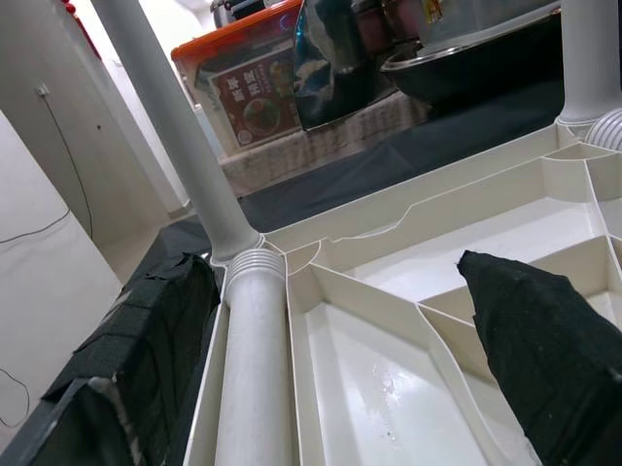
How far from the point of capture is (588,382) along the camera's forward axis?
6.3 cm

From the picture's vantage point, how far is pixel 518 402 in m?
0.082

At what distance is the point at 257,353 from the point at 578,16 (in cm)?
35.0

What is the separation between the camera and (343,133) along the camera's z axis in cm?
97.6

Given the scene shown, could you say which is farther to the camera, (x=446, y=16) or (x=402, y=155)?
(x=446, y=16)

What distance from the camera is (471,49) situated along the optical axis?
0.586 m

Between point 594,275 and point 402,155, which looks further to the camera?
point 402,155

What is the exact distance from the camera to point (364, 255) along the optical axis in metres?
0.328

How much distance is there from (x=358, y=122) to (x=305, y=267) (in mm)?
740

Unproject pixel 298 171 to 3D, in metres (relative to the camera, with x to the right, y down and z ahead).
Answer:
(-0.054, -0.176, 1.005)

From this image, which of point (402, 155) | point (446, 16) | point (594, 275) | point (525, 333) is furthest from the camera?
point (446, 16)

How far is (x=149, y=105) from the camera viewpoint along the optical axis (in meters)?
0.305

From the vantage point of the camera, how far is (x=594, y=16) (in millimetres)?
302

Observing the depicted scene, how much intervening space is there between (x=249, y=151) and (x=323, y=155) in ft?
0.622

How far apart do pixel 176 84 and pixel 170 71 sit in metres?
0.011

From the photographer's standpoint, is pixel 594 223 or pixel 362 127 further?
pixel 362 127

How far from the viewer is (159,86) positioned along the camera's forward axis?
11.86 inches

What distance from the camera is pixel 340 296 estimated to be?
284 mm

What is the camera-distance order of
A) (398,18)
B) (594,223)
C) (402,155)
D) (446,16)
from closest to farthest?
1. (594,223)
2. (402,155)
3. (446,16)
4. (398,18)

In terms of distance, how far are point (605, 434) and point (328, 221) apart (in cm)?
30.7

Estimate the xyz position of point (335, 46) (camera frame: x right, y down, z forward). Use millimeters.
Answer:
(38, -469, 936)

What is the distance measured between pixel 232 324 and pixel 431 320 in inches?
5.03

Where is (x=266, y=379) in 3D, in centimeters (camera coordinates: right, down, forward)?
(-2.9, 7.5, 21.3)
